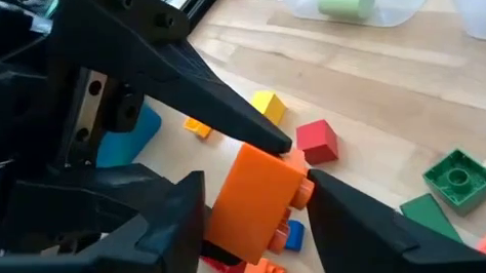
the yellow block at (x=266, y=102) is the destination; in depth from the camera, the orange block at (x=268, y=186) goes farther
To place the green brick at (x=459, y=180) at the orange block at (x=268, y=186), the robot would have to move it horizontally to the left in the image.
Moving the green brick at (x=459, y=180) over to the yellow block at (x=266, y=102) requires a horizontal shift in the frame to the left.
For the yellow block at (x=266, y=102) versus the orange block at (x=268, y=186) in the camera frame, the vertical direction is up.
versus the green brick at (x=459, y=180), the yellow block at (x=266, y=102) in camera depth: farther
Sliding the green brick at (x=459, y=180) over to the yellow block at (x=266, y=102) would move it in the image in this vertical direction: up.
